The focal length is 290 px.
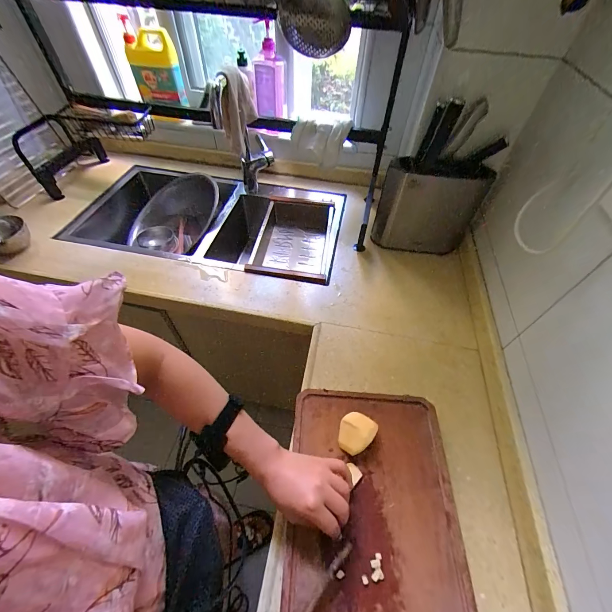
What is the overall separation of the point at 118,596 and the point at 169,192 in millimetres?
1025

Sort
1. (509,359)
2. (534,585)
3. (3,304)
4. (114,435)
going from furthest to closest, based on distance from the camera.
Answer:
(509,359)
(534,585)
(114,435)
(3,304)

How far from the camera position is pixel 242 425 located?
39.4 cm

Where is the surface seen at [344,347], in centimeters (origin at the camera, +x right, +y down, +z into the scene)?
(8.0, 8.6, 60.8)

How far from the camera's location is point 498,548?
1.345ft

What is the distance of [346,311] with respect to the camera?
25.92 inches

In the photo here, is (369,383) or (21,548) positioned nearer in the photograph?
(21,548)

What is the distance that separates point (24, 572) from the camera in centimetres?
17.1

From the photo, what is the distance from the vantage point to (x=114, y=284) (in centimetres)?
27.2

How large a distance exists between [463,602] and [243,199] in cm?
99.8

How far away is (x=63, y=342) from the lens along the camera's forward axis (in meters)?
0.238

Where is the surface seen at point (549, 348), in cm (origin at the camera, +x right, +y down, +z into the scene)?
(38.3, 6.7, 46.1)

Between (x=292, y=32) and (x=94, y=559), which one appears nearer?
(x=94, y=559)

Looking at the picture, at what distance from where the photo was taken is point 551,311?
0.452m

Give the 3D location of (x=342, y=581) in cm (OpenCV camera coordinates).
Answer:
(4.6, 34.6, 36.8)

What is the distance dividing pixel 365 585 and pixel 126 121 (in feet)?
3.593

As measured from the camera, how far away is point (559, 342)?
1.464ft

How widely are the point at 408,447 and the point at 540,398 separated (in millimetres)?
230

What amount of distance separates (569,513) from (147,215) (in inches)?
49.67

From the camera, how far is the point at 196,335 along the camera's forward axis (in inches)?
27.79

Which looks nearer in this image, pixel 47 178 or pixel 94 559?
pixel 94 559

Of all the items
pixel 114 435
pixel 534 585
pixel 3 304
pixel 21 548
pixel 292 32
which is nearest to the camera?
pixel 21 548

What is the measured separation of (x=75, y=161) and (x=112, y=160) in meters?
0.114
